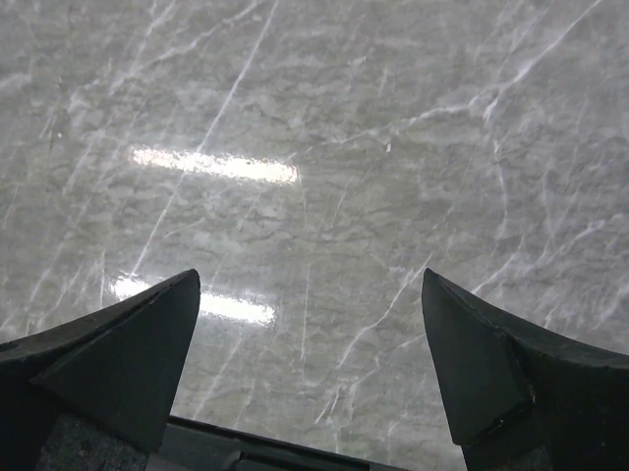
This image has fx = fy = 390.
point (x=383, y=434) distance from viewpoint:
13.5 in
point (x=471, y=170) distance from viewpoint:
13.1 in
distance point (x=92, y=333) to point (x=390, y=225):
11.0 in
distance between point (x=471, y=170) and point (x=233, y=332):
10.2 in
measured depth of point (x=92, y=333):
3.4 in
